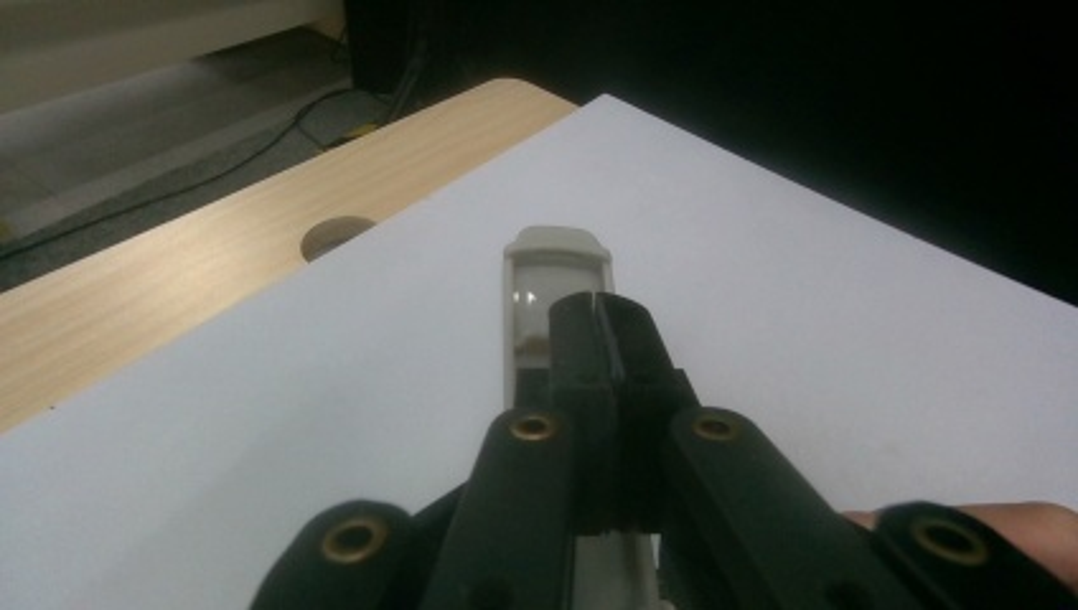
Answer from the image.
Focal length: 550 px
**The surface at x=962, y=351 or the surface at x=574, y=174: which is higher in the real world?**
The surface at x=962, y=351.

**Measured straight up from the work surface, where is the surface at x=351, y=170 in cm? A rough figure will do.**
0 cm.

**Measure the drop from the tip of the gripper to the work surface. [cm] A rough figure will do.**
16 cm.

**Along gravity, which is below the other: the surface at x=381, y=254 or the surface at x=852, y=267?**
The surface at x=381, y=254.

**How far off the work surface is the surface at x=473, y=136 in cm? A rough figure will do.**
0 cm.

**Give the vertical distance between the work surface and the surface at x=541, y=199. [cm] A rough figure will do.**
3 cm.

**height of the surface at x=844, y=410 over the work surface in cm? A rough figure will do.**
5 cm.

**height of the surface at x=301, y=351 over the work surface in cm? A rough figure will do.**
3 cm.

